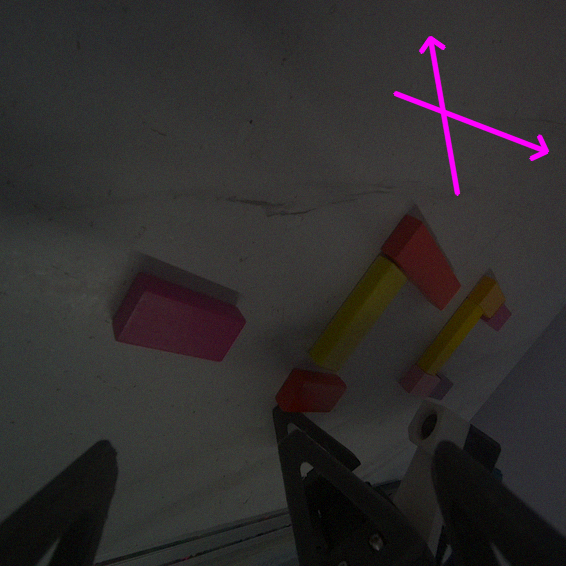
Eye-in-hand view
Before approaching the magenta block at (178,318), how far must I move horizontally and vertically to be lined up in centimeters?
4.8 cm left, 0.3 cm up.
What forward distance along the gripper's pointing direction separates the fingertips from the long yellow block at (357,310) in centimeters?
13.4 cm.
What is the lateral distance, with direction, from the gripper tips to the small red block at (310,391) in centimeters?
2.6 cm right.
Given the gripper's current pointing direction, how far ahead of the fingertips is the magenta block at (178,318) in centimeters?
6.6 cm.
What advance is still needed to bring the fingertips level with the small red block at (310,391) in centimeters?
12.4 cm.
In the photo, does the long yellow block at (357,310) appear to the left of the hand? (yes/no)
No.
